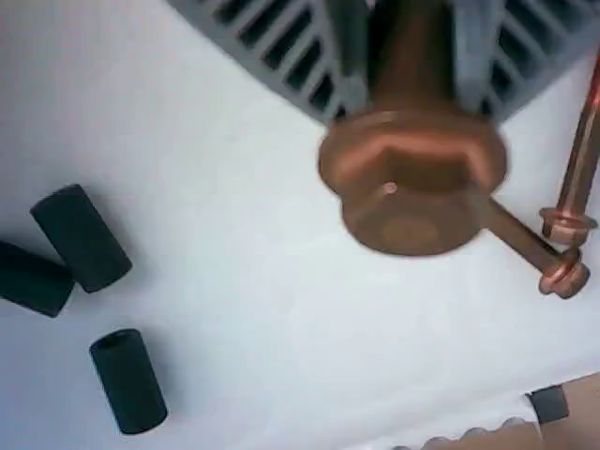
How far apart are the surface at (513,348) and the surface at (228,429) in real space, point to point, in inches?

The distance from the surface at (513,348) to the surface at (228,429) is 7.3 in.

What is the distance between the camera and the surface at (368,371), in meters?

The camera is separated from the surface at (368,371) by 0.268 m.

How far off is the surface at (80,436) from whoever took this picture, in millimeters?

From the lens, the surface at (80,436) is about 267 mm away.

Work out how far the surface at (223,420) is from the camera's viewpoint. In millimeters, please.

The surface at (223,420) lies at roughly 266 mm from the camera.

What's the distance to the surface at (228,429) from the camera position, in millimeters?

The camera is separated from the surface at (228,429) by 265 mm.

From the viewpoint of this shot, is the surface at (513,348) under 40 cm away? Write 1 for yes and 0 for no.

1

